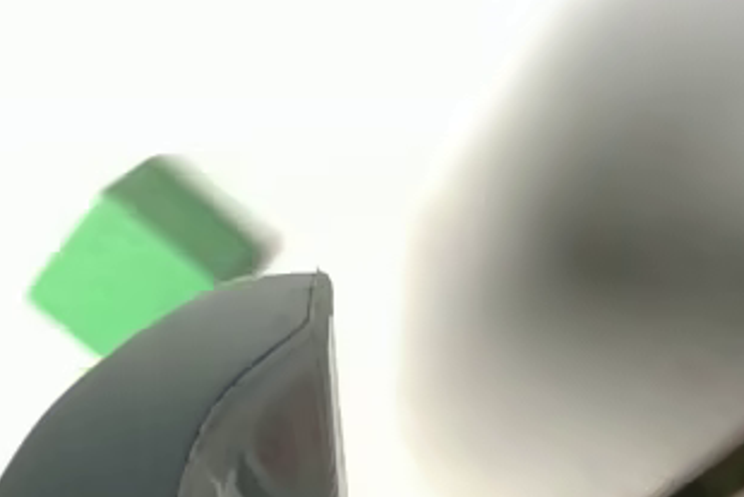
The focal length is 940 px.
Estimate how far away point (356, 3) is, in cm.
24.1
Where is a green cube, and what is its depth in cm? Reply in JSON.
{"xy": [154, 246], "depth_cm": 23.4}
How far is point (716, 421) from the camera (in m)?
0.276
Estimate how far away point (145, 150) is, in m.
0.264
